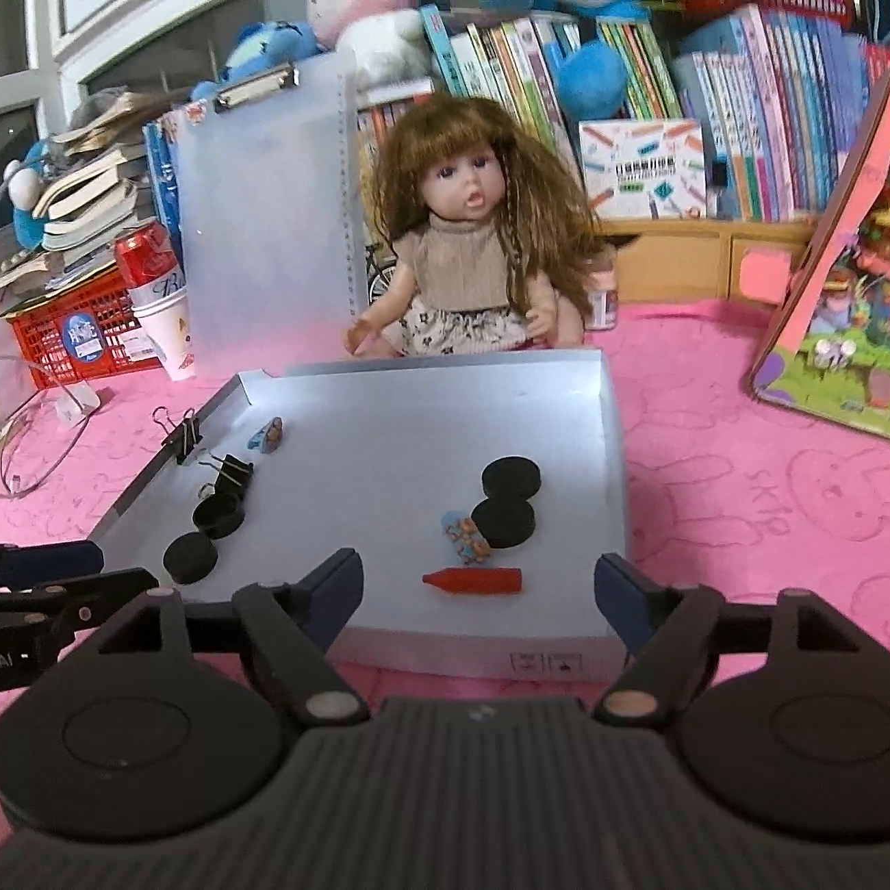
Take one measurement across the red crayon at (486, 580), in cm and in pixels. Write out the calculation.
Actual span ≈ 4.7 cm
Endpoints: (422, 580), (522, 580)
Span in the image = 522 - 422 = 100 px
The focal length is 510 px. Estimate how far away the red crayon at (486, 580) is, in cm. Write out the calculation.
Depth = focal length * actual span / span in the image = 510 * 4.7 / 100 = 24.0 cm
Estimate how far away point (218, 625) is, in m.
0.077
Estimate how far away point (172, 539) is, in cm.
27.8
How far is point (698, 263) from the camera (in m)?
0.439
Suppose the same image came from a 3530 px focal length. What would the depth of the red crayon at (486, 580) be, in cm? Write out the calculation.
Depth = focal length * actual span / span in the image = 3530 * 4.7 / 100 = 165.9 cm
